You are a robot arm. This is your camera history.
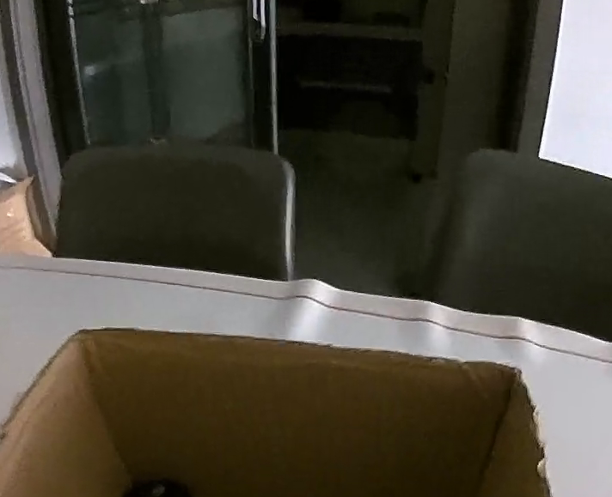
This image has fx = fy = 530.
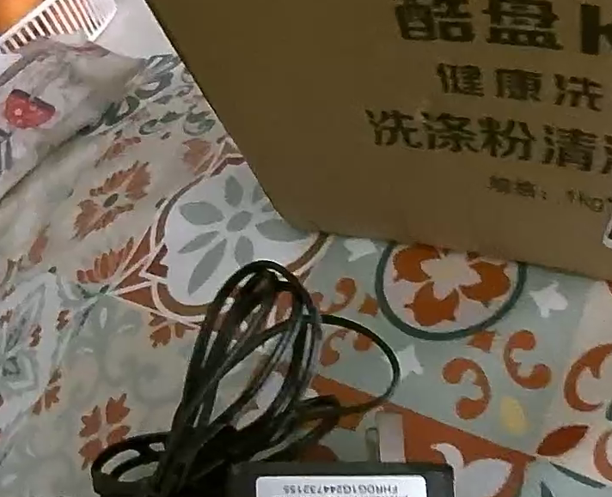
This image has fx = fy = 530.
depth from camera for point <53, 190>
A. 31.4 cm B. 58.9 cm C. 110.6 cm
A
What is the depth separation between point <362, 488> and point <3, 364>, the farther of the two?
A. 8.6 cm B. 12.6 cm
B
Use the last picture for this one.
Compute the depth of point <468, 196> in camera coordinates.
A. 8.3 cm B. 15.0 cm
B
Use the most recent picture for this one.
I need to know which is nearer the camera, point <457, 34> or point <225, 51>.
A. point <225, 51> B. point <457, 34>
B
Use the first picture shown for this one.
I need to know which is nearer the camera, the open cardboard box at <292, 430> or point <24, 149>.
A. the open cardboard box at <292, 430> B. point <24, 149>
A
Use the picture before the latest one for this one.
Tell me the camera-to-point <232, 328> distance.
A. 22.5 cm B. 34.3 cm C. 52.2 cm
C
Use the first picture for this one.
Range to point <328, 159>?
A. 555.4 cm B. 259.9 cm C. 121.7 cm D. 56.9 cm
B
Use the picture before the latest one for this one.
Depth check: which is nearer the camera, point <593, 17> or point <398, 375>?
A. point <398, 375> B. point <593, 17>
A
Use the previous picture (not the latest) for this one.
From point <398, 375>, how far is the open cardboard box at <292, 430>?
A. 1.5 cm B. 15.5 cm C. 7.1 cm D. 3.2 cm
C
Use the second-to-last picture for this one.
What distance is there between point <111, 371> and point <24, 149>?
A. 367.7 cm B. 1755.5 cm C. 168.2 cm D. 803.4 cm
C
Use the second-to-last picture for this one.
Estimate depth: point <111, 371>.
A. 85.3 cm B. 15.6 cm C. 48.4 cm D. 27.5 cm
D
